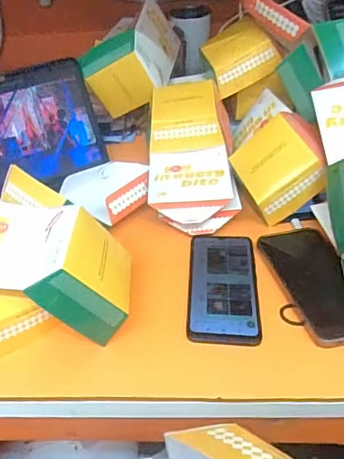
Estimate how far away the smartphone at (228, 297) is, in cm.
55.0
